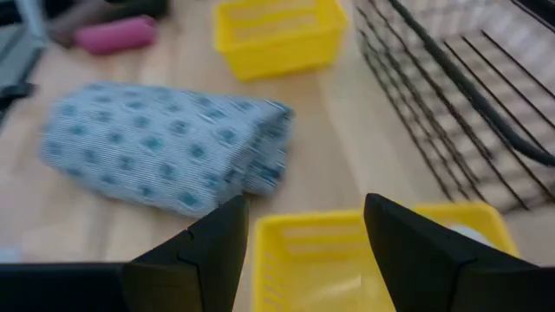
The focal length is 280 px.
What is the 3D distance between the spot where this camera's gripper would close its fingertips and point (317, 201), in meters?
0.15

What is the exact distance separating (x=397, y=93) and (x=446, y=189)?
127 mm

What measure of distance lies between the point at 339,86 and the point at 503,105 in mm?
169

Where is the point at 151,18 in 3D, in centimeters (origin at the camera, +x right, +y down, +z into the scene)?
(-20.3, -22.2, 44.6)

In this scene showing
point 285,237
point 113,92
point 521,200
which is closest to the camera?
point 285,237

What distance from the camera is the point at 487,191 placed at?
0.774ft

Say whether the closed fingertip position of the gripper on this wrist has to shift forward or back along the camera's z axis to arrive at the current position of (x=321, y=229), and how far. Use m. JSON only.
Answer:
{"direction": "forward", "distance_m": 0.080}

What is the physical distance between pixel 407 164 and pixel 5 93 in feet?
1.85

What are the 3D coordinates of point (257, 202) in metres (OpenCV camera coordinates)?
(-0.020, 0.042, 0.260)

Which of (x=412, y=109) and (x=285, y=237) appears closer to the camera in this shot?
(x=285, y=237)

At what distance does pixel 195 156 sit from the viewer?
0.726 ft

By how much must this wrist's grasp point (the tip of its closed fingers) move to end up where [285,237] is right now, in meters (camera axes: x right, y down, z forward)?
(-0.005, 0.037, 0.086)

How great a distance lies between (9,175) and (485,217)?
0.46 meters

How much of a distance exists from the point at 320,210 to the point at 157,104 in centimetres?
18.0

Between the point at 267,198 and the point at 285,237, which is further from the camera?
the point at 267,198

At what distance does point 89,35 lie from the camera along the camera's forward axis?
16.93 inches

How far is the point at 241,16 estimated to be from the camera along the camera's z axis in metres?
0.39

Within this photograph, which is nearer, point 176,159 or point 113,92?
point 176,159

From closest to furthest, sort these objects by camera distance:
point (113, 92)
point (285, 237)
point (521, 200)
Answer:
point (285, 237) → point (521, 200) → point (113, 92)

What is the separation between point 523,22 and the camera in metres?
0.36

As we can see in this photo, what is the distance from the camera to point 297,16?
0.39 meters

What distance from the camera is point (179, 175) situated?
0.724 feet

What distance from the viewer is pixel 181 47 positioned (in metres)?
0.44

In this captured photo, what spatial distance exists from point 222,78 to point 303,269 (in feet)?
0.89

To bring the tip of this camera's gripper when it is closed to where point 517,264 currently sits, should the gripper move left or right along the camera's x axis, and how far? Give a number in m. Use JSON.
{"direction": "right", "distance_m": 0.037}

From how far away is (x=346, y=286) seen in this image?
20.6cm

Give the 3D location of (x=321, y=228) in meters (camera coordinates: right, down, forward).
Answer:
(0.029, 0.047, 0.188)
